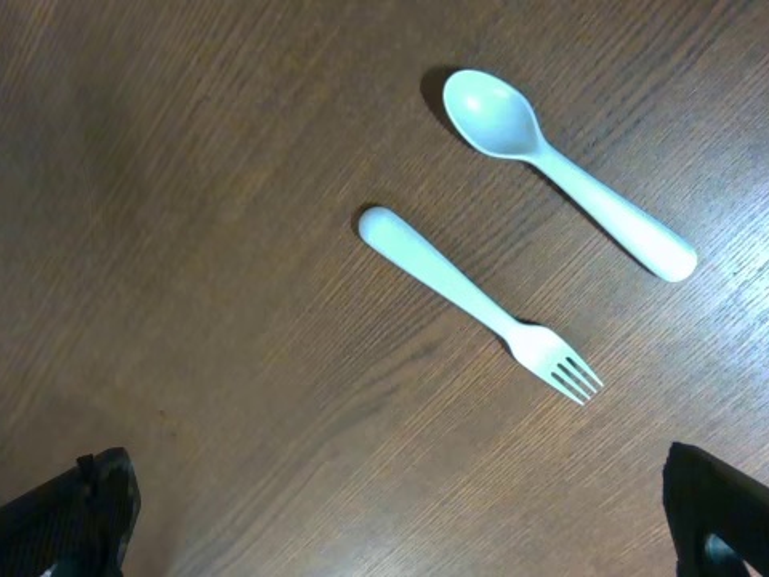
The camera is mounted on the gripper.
Left or right of the gripper: the white spoon at column 489, row 109? Return JSON.
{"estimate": "right"}

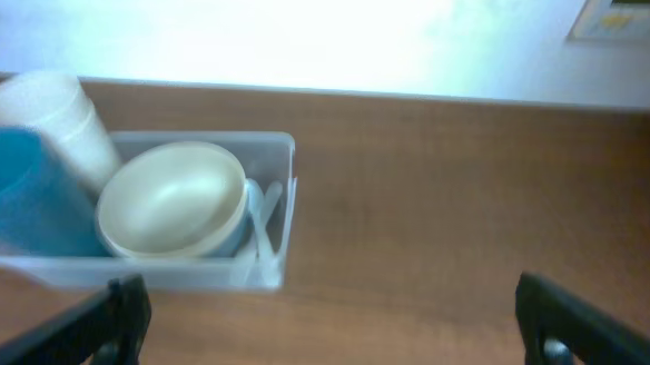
Left or right of the gripper: the bowl at column 171, row 208? Return JSON.
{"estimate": "left"}

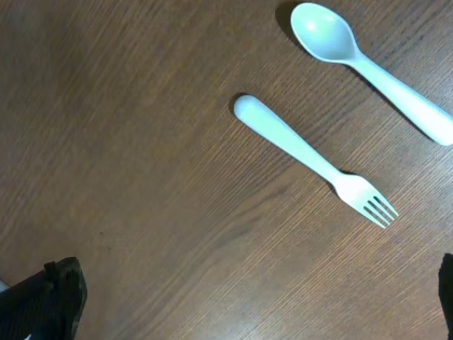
Left or right of the gripper: the white spoon at column 321, row 29? Return JSON.
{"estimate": "right"}

